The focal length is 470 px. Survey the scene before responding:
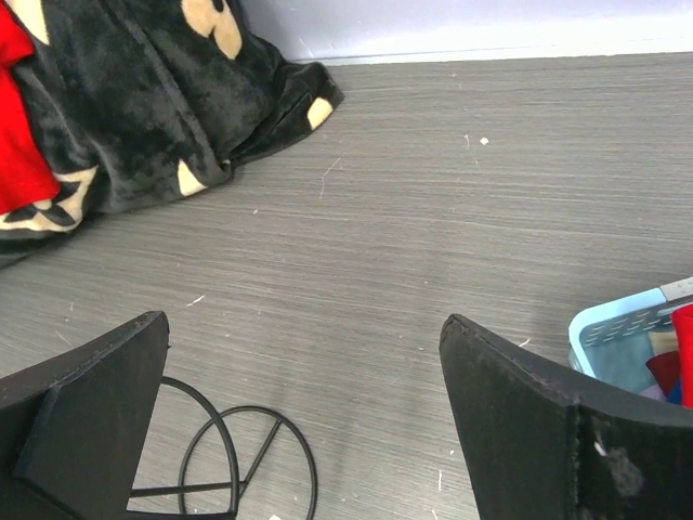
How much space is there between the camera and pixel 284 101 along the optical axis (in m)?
0.56

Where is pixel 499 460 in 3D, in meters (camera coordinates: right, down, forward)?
(0.034, 0.045, 0.106)

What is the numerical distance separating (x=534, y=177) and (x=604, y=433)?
0.44m

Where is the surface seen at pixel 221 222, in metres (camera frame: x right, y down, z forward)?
(-0.150, -0.045, 0.552)

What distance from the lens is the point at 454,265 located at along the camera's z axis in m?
0.46

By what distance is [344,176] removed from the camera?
527 millimetres

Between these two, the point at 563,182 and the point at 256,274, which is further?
the point at 256,274

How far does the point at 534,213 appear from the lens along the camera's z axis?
17.90 inches

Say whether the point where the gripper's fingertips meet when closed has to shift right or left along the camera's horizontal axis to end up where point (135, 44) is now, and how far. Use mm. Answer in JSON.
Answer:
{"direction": "left", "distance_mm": 173}

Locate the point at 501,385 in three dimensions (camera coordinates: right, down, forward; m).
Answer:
(0.034, 0.027, 0.104)

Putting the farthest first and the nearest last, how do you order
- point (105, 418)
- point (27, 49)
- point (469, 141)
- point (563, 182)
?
point (469, 141) > point (563, 182) > point (27, 49) > point (105, 418)

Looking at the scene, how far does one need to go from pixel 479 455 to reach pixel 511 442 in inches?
0.84

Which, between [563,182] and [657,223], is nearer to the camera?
[657,223]

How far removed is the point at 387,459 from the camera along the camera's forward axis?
0.41 metres

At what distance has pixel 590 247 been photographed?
0.43m

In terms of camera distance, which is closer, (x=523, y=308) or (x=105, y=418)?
(x=105, y=418)

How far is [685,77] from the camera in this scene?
18.24 inches

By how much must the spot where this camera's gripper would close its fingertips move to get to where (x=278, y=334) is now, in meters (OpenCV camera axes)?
(-0.056, 0.057, 0.332)

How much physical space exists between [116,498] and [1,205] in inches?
19.12

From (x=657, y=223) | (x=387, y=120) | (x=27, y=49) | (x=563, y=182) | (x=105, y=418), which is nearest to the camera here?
(x=105, y=418)

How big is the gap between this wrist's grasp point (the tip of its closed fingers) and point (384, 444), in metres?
0.31

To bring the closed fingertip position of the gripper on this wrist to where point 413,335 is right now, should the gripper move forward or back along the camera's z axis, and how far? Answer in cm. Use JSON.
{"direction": "forward", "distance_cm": 29.5}

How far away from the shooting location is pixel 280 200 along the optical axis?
539 mm

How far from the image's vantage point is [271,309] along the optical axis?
493mm

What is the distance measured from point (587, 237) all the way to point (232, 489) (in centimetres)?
39.8

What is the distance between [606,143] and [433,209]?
16.9 centimetres

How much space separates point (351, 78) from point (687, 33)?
0.33 m
